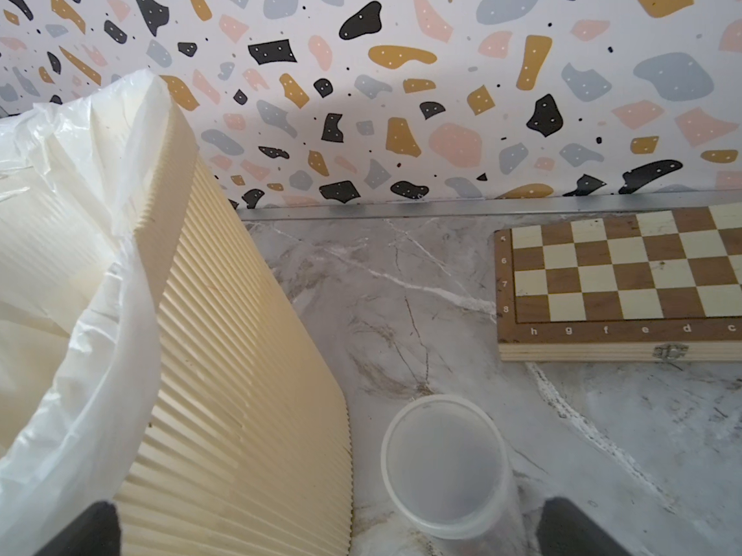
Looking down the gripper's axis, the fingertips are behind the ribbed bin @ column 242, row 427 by 95 millimetres.
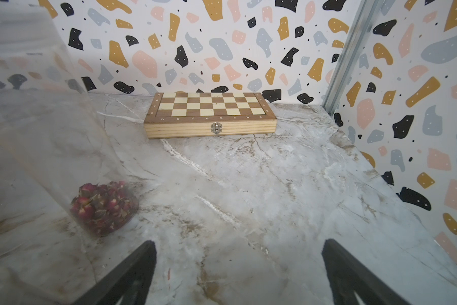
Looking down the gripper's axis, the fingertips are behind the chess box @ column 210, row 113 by 257 millimetres.
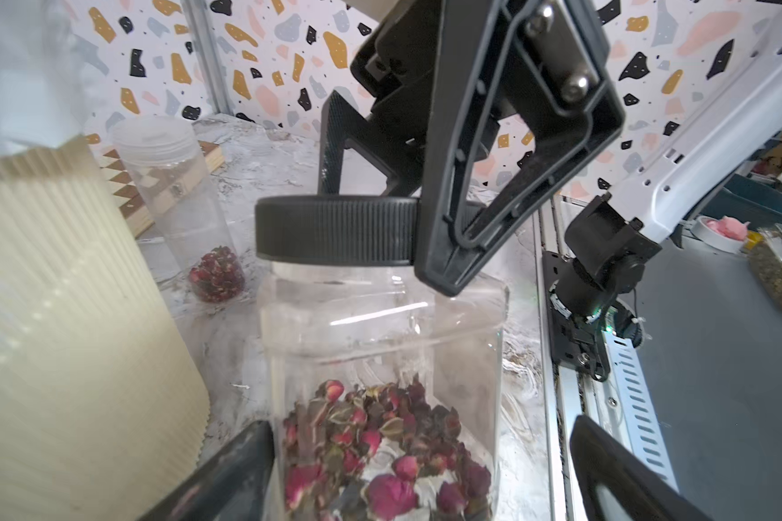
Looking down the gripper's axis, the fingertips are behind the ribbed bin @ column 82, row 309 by 37 millimetres.
